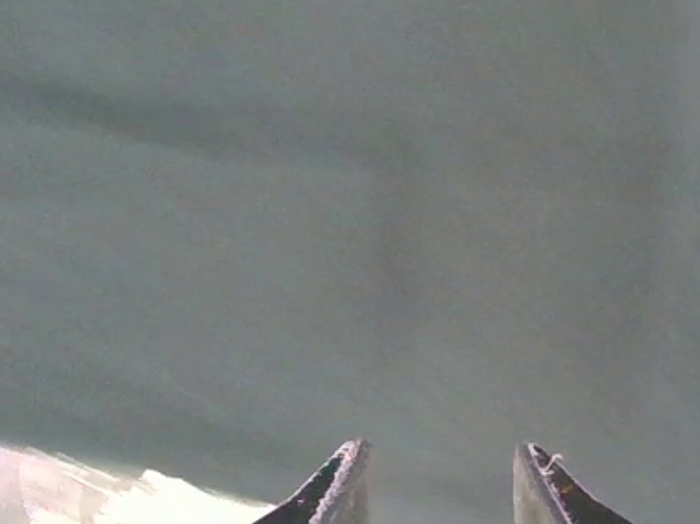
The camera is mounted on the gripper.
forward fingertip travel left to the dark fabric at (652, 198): 10 cm
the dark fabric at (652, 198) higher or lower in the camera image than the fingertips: higher
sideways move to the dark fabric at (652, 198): right 7 cm
